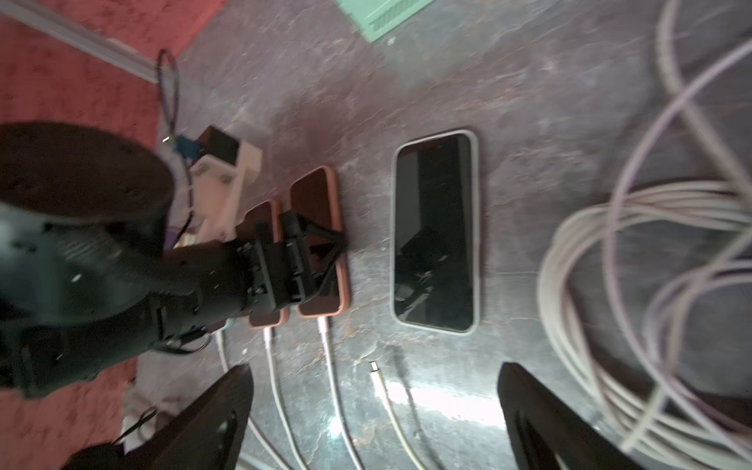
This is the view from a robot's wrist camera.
Query: How far apart sideways are the gripper tips and the phone at (434, 165), and in what direction?
A: 5.3 cm to the right B: 5.3 cm to the left
Result: A
Query: For pointing straight at the phone at (434, 165), is the needed shift up or down in the camera frame?
A: up B: down
Result: A
Query: How far does the TCP still need to travel forward to reach the level of the phone at (434, 165)?
A: 10.7 cm B: 25.4 cm C: 16.5 cm D: 39.2 cm
Result: C
